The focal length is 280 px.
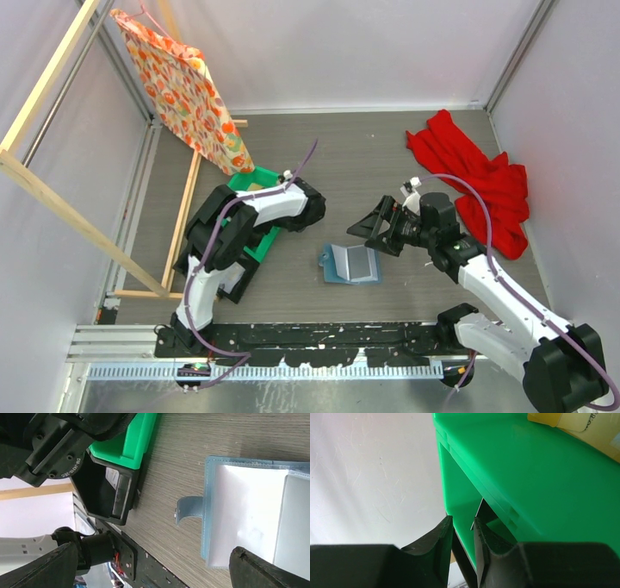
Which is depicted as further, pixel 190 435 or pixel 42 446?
pixel 190 435

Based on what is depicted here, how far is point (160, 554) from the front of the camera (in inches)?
17.11

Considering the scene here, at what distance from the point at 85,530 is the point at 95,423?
61.6cm

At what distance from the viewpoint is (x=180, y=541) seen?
38.4 cm

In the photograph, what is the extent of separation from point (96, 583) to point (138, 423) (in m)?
0.544

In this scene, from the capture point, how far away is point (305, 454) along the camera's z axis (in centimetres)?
21.7

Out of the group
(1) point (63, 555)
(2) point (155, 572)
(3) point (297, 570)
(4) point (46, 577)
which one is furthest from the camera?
(2) point (155, 572)

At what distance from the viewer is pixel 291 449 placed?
0.226m

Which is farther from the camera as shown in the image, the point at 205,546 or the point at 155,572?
the point at 155,572

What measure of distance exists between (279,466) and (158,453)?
0.208 meters

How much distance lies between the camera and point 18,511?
77.6 cm

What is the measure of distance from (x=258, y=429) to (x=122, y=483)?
0.761 ft

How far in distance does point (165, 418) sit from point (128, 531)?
0.239 m

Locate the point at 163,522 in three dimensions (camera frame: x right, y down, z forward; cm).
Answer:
(1.3, 3.4, 41.6)

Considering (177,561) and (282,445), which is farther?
(177,561)

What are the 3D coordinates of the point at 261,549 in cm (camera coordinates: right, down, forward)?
(9.3, 4.3, 23.8)

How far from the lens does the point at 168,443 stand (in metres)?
0.374

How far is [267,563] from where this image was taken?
0.110m

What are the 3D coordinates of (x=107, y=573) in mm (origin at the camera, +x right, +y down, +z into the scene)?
(-119, 183, 678)

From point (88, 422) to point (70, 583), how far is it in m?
0.119

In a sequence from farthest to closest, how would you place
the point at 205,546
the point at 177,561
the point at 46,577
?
the point at 177,561 > the point at 205,546 > the point at 46,577

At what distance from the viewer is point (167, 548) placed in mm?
417

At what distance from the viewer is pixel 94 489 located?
52.5cm
